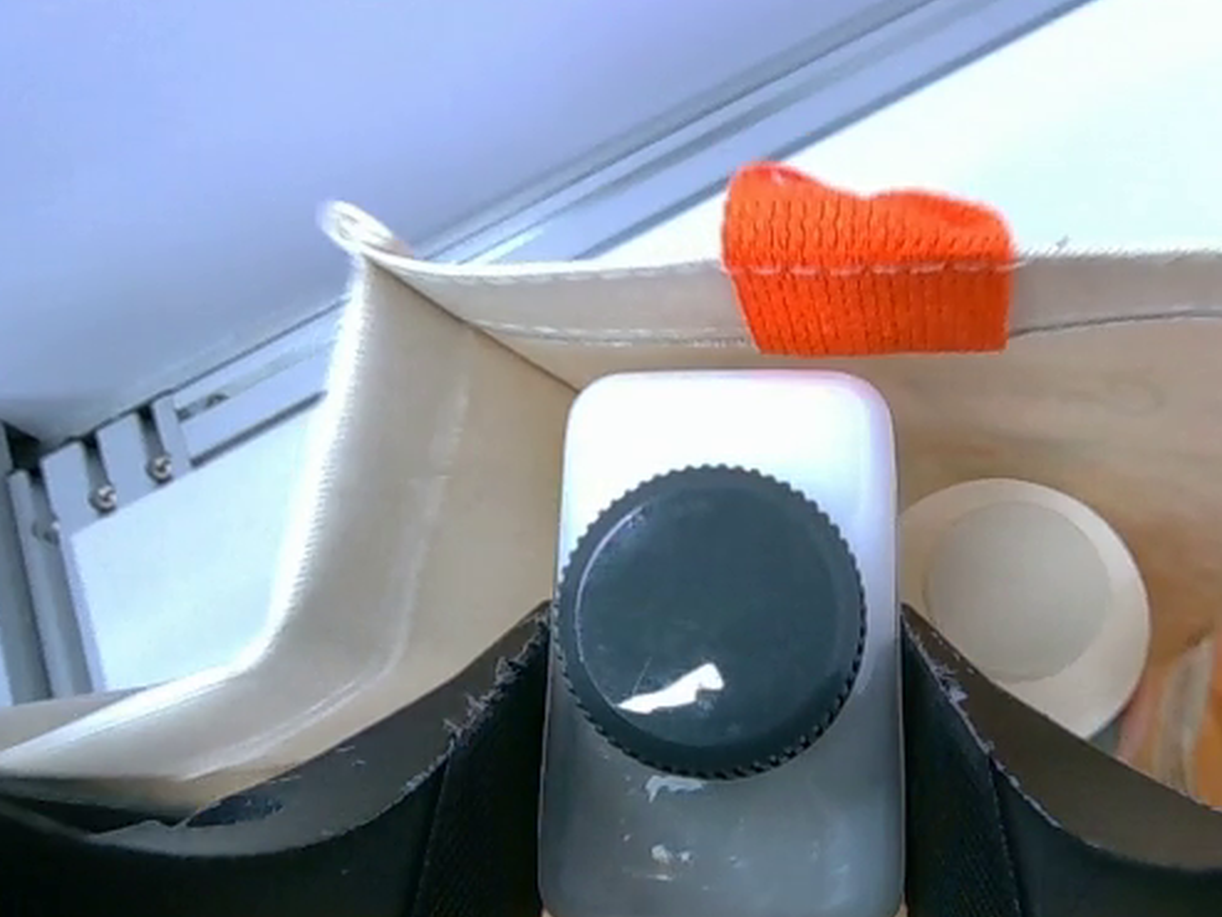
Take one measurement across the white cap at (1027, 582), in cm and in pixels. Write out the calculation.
Physical span ≈ 6.2 cm
Endpoints: (932, 496), (1138, 682)
Span in pixels = sqrt((1138 - 932)^2 + (682 - 496)^2) = 278 px
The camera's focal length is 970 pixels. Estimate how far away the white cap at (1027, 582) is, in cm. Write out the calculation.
Distance = focal length * physical span / span in pixels = 970 * 6.2 / 278 = 21.6 cm
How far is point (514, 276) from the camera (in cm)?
15.3
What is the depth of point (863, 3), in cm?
51.6
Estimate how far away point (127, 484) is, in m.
0.457
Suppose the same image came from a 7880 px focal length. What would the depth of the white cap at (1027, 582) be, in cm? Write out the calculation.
Distance = focal length * physical span / span in pixels = 7880 * 6.2 / 278 = 175.7 cm
